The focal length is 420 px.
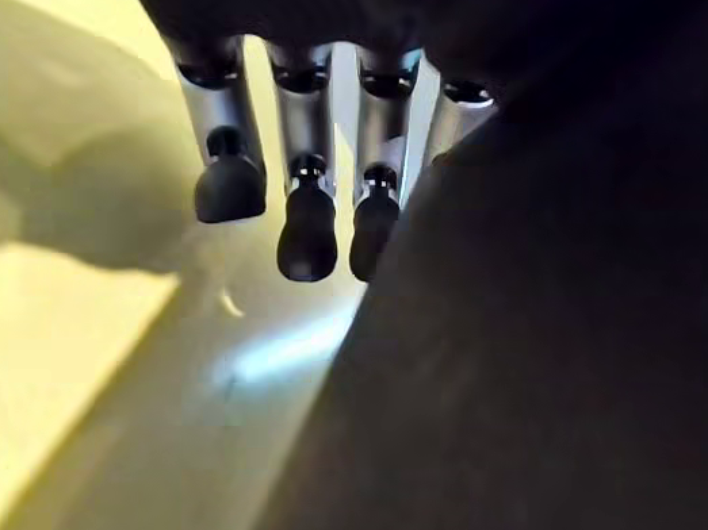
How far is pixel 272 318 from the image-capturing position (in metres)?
0.141

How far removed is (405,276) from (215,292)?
0.085m

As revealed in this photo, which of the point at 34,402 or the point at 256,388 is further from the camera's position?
the point at 256,388

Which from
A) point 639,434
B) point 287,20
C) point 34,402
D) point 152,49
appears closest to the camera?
point 639,434

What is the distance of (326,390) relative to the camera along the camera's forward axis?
0.195 ft

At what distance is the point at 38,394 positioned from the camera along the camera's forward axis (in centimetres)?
9.4

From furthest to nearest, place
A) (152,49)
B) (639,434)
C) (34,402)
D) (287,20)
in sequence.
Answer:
(152,49) → (34,402) → (287,20) → (639,434)

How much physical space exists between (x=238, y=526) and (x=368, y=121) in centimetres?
11.9

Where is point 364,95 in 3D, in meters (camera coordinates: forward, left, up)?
(0.109, -0.003, 0.042)

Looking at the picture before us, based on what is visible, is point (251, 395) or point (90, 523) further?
point (251, 395)

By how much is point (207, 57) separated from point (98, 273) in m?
0.058

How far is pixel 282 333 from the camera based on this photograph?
14.3 cm

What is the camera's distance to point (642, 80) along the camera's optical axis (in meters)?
0.043

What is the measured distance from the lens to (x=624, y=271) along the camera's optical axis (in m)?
0.038

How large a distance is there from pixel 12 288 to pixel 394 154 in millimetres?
97

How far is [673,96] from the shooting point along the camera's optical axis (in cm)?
4.0

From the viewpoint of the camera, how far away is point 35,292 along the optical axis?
97 mm

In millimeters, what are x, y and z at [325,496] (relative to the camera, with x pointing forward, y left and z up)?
(49, 3, -28)

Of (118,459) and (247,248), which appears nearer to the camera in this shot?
(118,459)

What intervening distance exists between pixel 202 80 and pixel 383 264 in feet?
0.200

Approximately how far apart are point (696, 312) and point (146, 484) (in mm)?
120

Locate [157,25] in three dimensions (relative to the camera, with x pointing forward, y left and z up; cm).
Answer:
(7.8, 3.4, 4.2)

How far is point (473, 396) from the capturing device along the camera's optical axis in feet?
0.137
